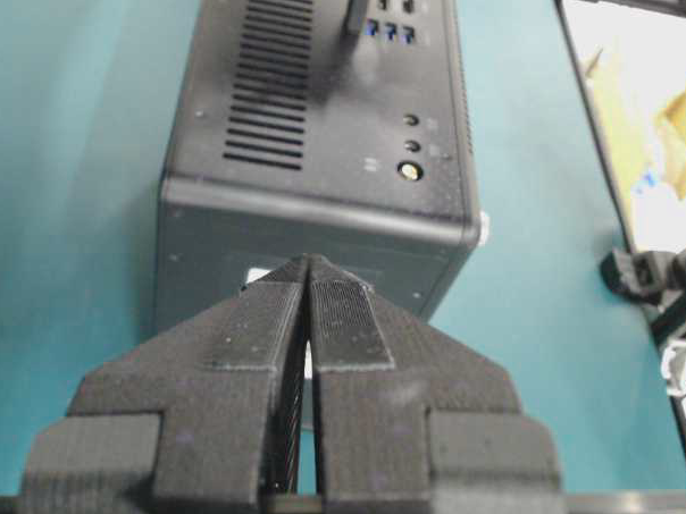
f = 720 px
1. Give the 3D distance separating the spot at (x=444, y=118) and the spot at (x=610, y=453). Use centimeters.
Looks like 26.5 centimeters.
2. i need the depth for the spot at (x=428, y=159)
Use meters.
Looks like 0.282 meters.
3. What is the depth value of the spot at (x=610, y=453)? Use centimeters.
Looks like 45.0 centimeters.
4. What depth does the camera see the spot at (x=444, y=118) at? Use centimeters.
Roughly 29.7 centimeters from the viewpoint.
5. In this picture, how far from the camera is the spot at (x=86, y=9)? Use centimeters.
Roughly 55.8 centimeters from the viewpoint.
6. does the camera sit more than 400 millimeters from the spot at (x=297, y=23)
No
